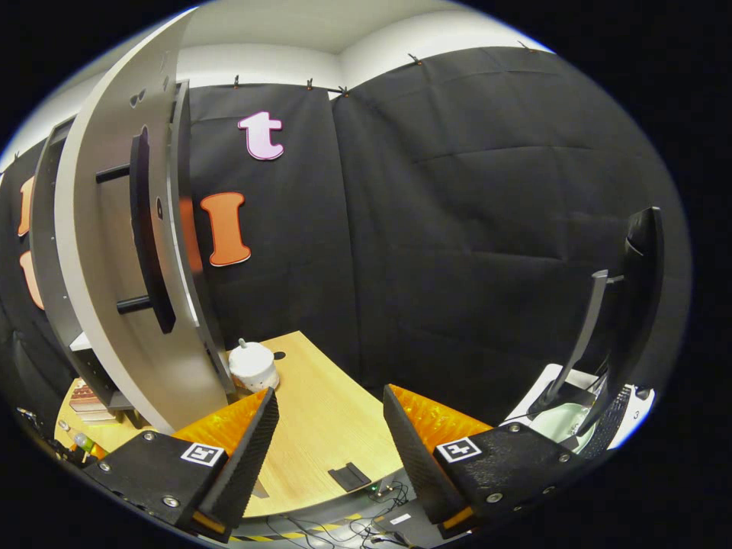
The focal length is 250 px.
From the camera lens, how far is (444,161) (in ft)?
0.741

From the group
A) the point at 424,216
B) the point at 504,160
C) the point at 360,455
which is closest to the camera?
the point at 360,455

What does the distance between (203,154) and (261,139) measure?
0.079 metres

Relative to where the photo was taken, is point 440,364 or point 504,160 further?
point 440,364

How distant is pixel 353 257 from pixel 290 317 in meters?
0.132

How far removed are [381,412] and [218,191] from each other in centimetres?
29.9

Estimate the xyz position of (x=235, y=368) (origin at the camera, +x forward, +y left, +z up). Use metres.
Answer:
(0.160, 0.101, -0.086)

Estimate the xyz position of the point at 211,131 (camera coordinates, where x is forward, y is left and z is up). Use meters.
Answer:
(0.202, 0.176, 0.203)

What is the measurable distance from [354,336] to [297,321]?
0.105 meters

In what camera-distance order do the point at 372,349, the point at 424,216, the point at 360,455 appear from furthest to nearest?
the point at 372,349, the point at 424,216, the point at 360,455

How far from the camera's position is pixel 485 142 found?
18.7 cm

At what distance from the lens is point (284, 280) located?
0.295 metres

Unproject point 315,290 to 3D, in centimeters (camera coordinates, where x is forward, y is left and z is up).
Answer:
(32.4, 6.8, -2.4)

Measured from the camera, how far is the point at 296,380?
0.199 meters

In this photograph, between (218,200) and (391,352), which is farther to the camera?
(391,352)

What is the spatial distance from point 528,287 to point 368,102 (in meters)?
0.332

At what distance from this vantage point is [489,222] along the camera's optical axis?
8.28 inches

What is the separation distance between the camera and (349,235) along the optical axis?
342 mm

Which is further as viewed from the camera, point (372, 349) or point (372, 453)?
point (372, 349)

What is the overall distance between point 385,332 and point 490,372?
0.163 meters

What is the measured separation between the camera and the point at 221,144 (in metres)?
0.215

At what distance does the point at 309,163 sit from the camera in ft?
0.957

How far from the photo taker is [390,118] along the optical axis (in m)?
0.256
